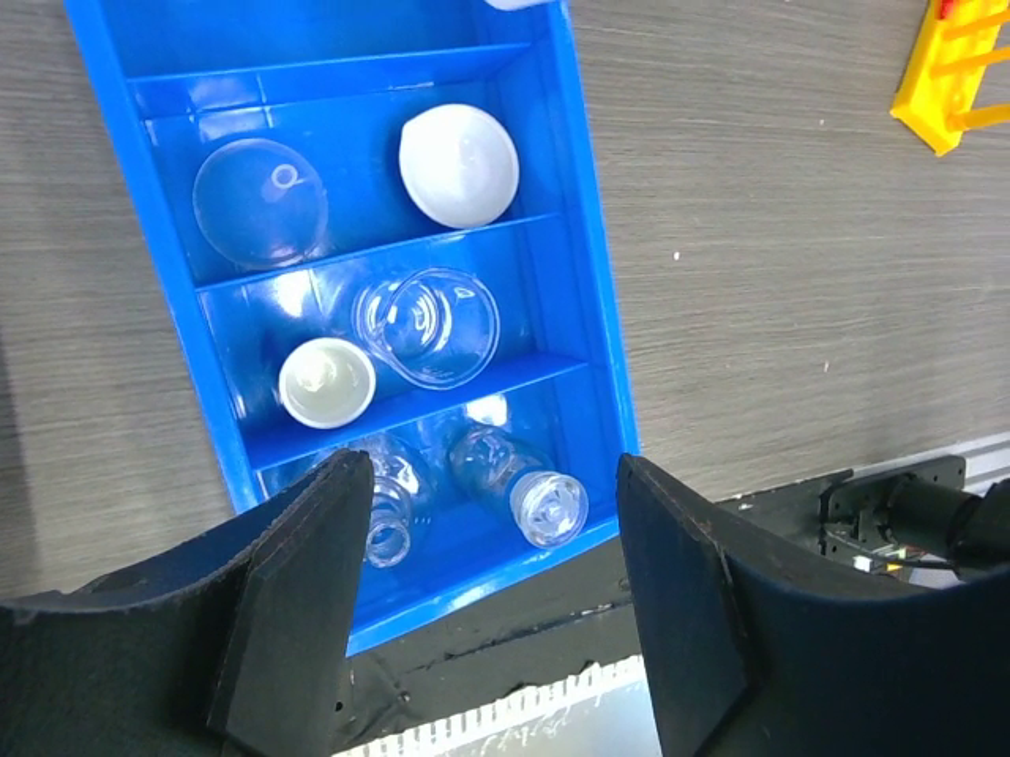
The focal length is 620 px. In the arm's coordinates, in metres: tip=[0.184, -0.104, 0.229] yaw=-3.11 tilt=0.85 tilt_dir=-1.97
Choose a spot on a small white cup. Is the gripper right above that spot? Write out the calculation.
Small white cup: at (327, 377)
Going straight down, the gripper lands at: (345, 378)
Error right in the image ≈ -0.008 m
Error up in the image ≈ 0.001 m
Image right, in the arm's axes = (cos(yaw), sin(yaw)) = (cos(-3.11), sin(-3.11)) = (-1.000, -0.032)
Image up, in the arm's axes = (-sin(yaw), cos(yaw)) = (0.032, -1.000)
Move = error right × image right + error up × image up = -0.008 × (-1.000, -0.032) + 0.001 × (0.032, -1.000) = (0.008, -0.001) m
New position = tip + move = (0.184, -0.104) + (0.008, -0.001) = (0.192, -0.105) m
Length of the move = √(0.008² + (-0.001)²) = 0.008 m
Lined up (within 0.02 m)? 0.008 < 0.02, so yes
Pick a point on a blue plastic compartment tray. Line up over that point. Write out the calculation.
Blue plastic compartment tray: at (324, 78)
Going straight down, the gripper lands at: (345, 378)
Error right in the image ≈ -0.006 m
Error up in the image ≈ 0.141 m
Image right, in the arm's axes = (cos(yaw), sin(yaw)) = (cos(-3.11), sin(-3.11)) = (-1.000, -0.032)
Image up, in the arm's axes = (-sin(yaw), cos(yaw)) = (0.032, -1.000)
Move = error right × image right + error up × image up = -0.006 × (-1.000, -0.032) + 0.141 × (0.032, -1.000) = (0.011, -0.141) m
New position = tip + move = (0.184, -0.104) + (0.011, -0.141) = (0.195, -0.245) m
Length of the move = √(0.011² + (-0.141)²) = 0.141 m
Lined up to begin with (within 0.02 m)? 0.141 ≥ 0.02, so no
